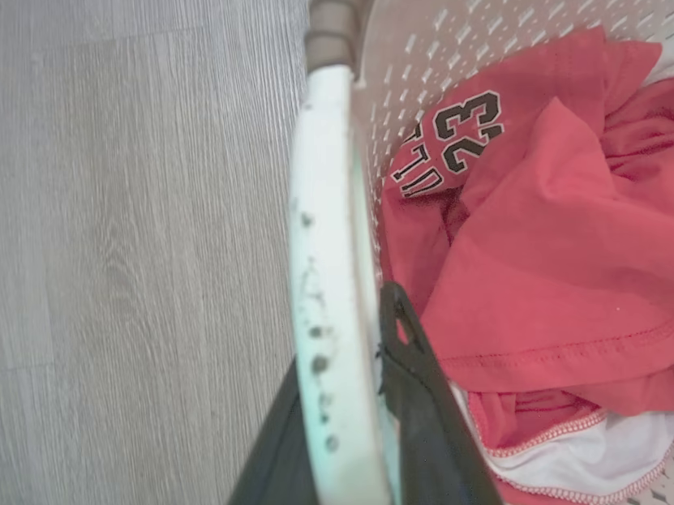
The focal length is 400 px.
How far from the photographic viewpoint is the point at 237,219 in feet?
1.282

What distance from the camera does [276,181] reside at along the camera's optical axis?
391mm

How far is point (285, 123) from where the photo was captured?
0.396 metres

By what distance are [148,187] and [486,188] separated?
34.6 centimetres

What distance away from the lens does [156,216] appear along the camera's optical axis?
0.397m

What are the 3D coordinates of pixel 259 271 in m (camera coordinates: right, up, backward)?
(-0.074, -0.017, -0.387)

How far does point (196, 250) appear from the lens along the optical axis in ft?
1.287

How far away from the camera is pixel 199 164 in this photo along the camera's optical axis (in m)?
0.397

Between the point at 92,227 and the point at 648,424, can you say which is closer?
the point at 648,424

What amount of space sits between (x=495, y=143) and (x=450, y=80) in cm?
3.3

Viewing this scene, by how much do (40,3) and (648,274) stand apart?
588 mm

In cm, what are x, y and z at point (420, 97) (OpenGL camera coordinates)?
(3.4, 6.4, -15.8)

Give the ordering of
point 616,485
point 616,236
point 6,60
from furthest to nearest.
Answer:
point 6,60, point 616,485, point 616,236

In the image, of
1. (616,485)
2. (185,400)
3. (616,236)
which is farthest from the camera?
(185,400)

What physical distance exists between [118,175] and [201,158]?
0.276ft

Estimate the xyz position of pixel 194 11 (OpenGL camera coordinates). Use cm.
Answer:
(-14.8, 25.0, -41.0)

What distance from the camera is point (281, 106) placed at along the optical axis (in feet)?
1.302

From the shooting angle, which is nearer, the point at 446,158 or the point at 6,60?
the point at 446,158

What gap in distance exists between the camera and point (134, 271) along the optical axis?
397 mm

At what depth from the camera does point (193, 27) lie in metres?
0.409

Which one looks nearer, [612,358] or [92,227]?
[612,358]

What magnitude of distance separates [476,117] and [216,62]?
329 mm

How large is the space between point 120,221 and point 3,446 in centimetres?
24.8
